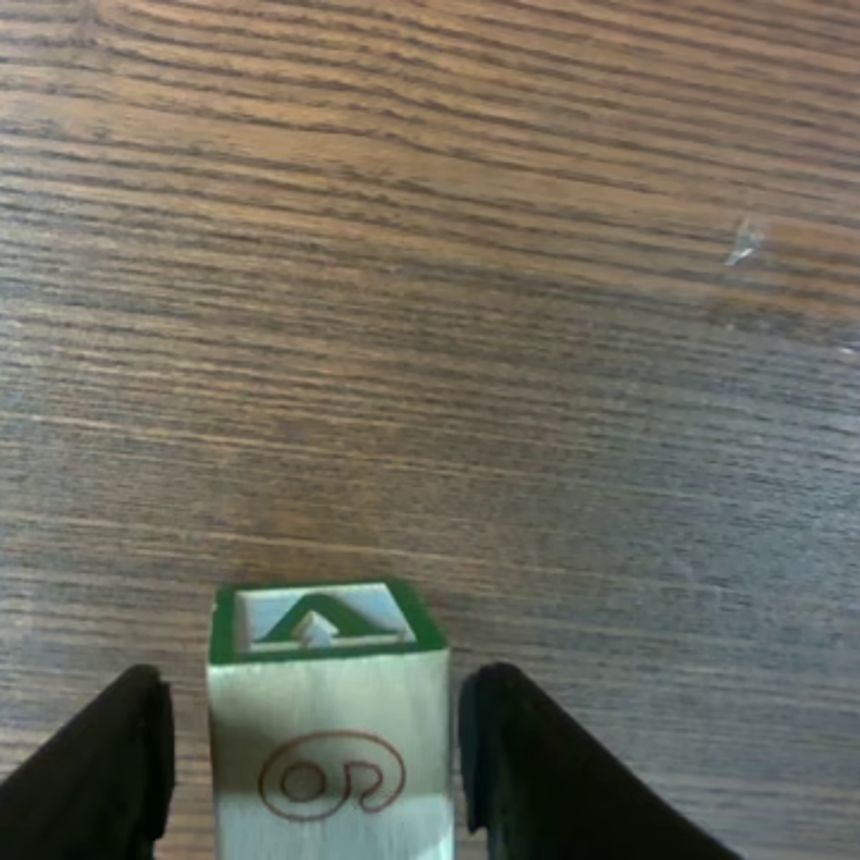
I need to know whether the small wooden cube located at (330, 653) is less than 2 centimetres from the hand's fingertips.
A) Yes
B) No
A)
